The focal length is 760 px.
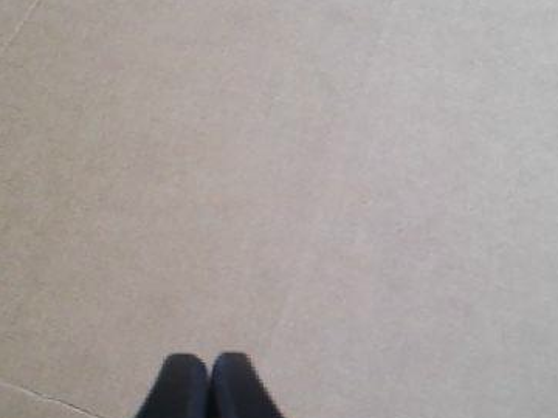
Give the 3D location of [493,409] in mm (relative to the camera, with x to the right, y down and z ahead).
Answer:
(68, 64, 256)

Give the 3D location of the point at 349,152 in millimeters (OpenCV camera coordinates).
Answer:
(28, -23, 309)

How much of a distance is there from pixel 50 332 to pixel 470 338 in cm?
14.4

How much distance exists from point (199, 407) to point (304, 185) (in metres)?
0.205

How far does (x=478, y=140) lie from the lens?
316mm

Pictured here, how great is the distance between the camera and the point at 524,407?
0.844 ft

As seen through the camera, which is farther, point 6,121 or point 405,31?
point 405,31

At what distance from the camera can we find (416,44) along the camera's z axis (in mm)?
343

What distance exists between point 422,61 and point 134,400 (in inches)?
7.43

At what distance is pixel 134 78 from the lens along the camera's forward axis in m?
0.326

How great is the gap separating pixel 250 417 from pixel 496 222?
216 mm

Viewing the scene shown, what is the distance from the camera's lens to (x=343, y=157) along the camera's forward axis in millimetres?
308

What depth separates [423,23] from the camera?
35.0 centimetres

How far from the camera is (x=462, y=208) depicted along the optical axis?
0.298 metres

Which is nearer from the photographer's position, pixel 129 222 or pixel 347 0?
pixel 129 222

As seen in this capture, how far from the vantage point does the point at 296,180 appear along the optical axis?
30.1 centimetres

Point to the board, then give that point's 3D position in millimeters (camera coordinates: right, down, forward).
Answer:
[168,102], at (-47, -45, 319)

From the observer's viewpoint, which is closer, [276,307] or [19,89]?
[276,307]
